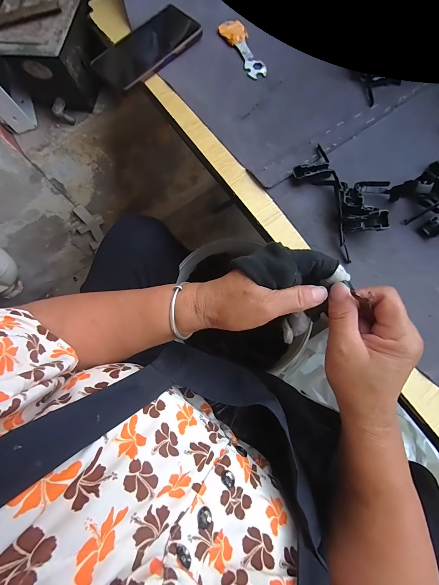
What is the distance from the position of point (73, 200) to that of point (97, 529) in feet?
2.171

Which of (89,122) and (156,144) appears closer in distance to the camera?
(89,122)

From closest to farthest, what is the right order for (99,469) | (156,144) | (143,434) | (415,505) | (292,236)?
(99,469), (143,434), (415,505), (292,236), (156,144)

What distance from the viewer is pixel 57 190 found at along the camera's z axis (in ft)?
1.910

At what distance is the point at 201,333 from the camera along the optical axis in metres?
0.578

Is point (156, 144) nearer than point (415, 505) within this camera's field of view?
No

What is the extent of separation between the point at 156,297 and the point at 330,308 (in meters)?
0.157

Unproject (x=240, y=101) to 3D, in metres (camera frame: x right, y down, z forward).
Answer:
(0.030, -0.270, 0.374)

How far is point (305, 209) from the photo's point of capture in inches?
12.96

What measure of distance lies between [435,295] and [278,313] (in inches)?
8.17

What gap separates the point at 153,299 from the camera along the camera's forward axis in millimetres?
252

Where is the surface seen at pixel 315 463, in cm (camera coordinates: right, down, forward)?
(12.1, 21.6, 33.3)

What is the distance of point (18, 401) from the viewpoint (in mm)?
156

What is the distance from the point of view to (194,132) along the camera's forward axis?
1.199 ft

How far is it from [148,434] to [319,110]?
439mm

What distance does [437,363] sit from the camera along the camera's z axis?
27.3cm

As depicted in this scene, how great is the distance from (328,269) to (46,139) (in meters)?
0.562

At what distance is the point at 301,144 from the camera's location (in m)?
0.352

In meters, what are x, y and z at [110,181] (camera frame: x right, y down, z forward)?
(-0.266, -0.271, 0.646)

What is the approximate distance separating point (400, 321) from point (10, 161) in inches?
25.43

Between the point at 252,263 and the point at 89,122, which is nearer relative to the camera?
the point at 252,263

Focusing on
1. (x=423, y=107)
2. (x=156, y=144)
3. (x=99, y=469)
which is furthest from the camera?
(x=156, y=144)

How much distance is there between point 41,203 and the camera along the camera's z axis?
0.584 meters
